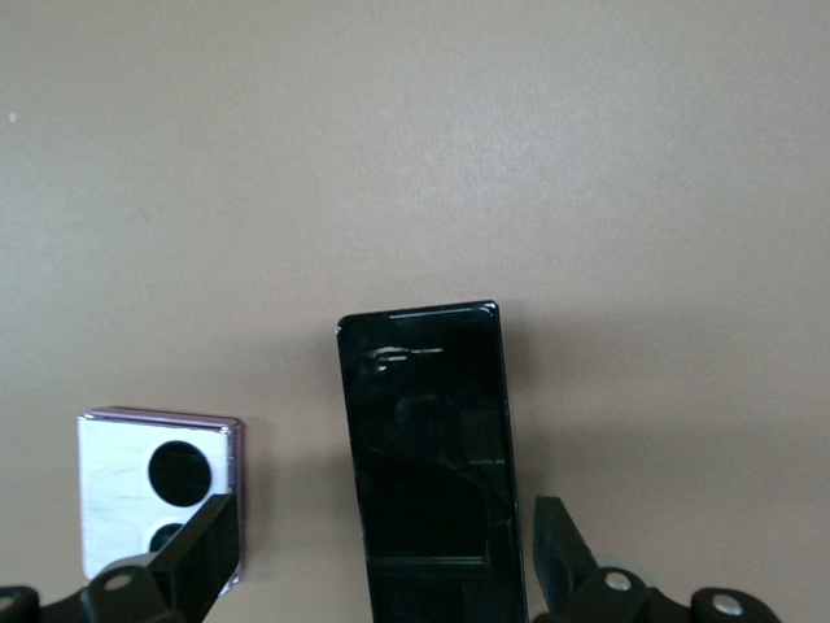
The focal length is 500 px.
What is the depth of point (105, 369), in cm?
24.6
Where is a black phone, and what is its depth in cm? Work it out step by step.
Position in the image: (424, 388)
Opposite edges: (355, 476), (512, 461)
Size in the image = sqrt((512 - 355)^2 + (476 - 461)^2) = 158 px
Real size ≈ 6.9 cm
Depth = focal length * real size / size in the image = 500 * 6.9 / 158 = 21.8 cm
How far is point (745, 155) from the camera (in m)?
0.201
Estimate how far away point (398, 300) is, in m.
0.226
